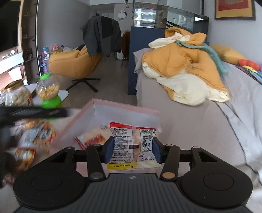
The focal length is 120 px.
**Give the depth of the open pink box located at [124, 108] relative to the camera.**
12.8 inches.

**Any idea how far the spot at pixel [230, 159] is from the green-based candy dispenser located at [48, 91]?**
27.1 inches.

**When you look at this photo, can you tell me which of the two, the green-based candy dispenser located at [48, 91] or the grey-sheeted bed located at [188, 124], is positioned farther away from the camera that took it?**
The grey-sheeted bed.

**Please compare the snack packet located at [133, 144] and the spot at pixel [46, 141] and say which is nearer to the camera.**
The snack packet located at [133, 144].

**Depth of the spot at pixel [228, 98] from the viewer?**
25.1 inches.

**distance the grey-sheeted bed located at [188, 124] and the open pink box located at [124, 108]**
12.5 inches.

